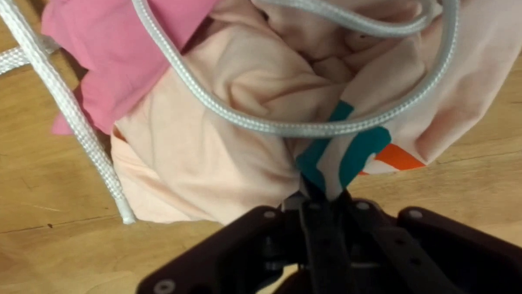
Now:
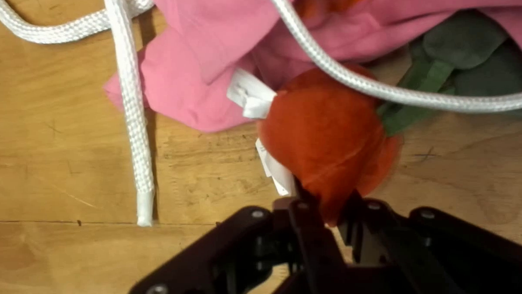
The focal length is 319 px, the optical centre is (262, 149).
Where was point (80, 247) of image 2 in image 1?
[57, 244]
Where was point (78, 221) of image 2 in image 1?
[48, 224]
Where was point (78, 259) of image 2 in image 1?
[57, 253]
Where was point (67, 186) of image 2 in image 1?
[28, 198]
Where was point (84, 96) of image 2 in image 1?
[21, 121]
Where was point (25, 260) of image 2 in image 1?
[4, 265]
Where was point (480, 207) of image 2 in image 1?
hidden
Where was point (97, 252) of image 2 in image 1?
[75, 244]
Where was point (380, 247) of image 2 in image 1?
on the gripper
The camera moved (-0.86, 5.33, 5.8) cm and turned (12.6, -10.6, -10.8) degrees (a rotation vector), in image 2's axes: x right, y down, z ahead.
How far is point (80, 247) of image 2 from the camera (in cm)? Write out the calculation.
Match in image 1: (57, 244)
Lens distortion: small
With the camera's turn undone = (57, 244) rotated by (-12.6, 10.6, 10.8) degrees = (101, 277)
Parallax in y = 277 − 247 = 30 px
Pixels from centre = 277 − 149 = 128 px
Depth = (focal length × move down − pixels from centre × move ahead) / parallax = (319 × 5.33 − 128 × 5.8) / 30 = (1700.27 − 742.4) / 30 = 957.87 / 30 = 31.9 cm
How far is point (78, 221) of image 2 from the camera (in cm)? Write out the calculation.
Match in image 1: (48, 224)
Lens distortion: small
With the camera's turn undone = (48, 224) rotated by (-12.6, 10.6, 10.8) degrees = (99, 255)
Parallax in y = 255 − 221 = 34 px
Pixels from centre = 255 − 149 = 106 px
Depth = (focal length × move down − pixels from centre × move ahead) / parallax = (319 × 5.33 − 106 × 5.8) / 34 = (1700.27 − 614.8) / 34 = 1085.47 / 34 = 31.9 cm
